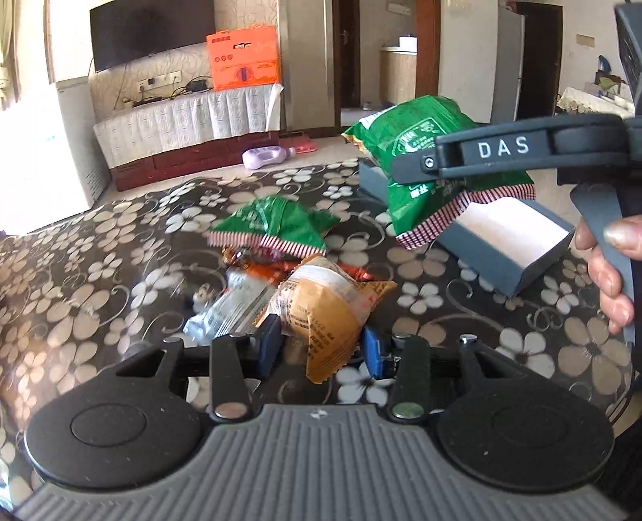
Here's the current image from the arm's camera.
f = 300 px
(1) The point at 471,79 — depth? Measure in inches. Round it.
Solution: approximately 90in
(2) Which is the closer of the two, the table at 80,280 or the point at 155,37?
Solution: the table at 80,280
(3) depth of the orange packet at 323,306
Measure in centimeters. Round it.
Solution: approximately 12cm
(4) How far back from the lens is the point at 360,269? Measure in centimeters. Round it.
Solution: approximately 29cm
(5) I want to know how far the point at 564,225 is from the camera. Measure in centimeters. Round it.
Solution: approximately 31cm
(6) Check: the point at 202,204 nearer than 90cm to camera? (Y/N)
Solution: Y
